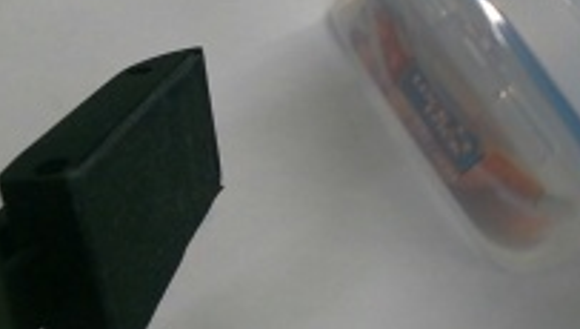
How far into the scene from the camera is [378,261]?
18.4 centimetres

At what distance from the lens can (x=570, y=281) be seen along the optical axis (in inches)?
7.70

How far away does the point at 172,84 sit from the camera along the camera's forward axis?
9.1cm

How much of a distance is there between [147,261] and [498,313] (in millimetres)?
132

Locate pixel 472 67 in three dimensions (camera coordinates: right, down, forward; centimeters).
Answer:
(4.7, -2.5, 15.4)

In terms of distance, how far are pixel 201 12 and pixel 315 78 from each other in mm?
42

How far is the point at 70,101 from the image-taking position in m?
0.183

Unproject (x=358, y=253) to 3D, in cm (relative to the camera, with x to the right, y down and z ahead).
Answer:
(2.1, 2.6, 18.4)

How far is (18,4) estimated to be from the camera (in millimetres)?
191

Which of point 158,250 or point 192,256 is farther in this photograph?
point 192,256

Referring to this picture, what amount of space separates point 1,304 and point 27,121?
0.123 meters

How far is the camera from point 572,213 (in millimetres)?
150

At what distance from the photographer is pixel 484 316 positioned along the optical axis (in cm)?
18.4

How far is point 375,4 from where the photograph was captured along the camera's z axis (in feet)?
0.602

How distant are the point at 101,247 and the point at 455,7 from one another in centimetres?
10.6

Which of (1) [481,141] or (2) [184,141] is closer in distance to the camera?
(2) [184,141]

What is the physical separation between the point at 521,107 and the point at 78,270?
107mm

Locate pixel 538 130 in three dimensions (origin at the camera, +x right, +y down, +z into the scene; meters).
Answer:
(0.060, -0.008, 0.142)

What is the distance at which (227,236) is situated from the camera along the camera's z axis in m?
0.178

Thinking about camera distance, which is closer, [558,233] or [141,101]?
[141,101]
